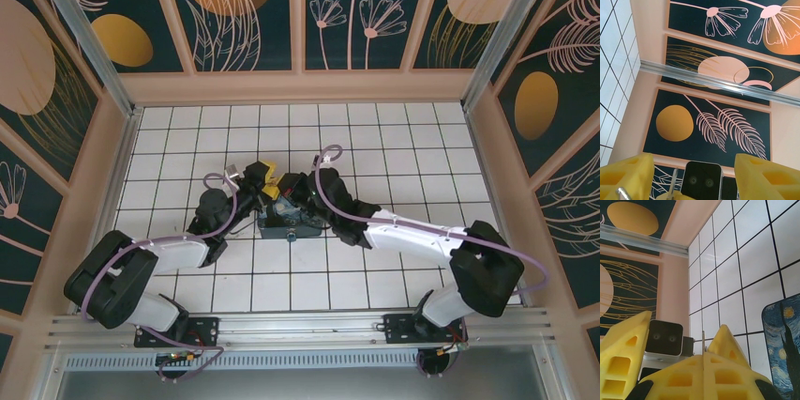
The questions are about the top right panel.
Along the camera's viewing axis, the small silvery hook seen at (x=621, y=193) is 5.5 cm out.
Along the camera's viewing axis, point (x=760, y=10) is 49.6 cm out.
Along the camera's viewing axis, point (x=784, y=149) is 86.3 cm out.
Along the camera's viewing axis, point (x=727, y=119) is 84.6 cm out.
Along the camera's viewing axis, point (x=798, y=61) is 68.1 cm out.
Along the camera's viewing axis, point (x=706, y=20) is 55.4 cm out.
